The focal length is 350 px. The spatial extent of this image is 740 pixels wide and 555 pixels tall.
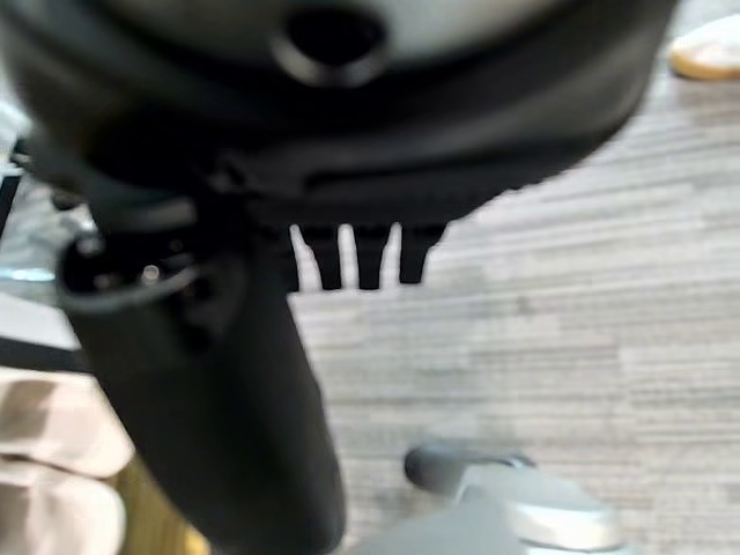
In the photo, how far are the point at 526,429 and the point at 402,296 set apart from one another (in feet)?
0.89

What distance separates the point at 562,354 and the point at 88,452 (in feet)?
1.93

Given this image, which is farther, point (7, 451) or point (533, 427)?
point (533, 427)

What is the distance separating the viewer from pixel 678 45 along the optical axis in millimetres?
556

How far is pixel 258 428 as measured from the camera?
7.0 cm

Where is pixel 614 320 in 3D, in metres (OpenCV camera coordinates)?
(0.353, 0.045, 0.497)

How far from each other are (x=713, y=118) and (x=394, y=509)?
77.0 cm

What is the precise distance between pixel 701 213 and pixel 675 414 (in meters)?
0.29

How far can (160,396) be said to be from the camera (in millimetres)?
62

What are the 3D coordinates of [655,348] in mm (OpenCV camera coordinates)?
(393, 81, 474)

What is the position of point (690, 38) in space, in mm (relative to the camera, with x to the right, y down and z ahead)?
(531, -413, 552)

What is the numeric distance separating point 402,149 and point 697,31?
0.84m

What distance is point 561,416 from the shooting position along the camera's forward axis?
0.49 meters

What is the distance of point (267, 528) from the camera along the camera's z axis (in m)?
0.08

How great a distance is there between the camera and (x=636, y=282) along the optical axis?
50.1 centimetres

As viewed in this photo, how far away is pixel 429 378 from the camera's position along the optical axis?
54.9 centimetres

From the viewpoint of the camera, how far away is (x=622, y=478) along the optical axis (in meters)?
0.45

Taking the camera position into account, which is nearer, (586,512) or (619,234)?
(586,512)

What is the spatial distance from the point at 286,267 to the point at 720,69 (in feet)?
2.59

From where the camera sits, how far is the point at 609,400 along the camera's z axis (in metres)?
0.47

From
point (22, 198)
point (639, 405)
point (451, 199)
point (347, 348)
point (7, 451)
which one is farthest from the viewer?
point (22, 198)

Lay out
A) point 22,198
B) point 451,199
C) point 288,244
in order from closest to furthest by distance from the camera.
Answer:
point 451,199, point 288,244, point 22,198

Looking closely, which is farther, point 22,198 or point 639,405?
point 22,198
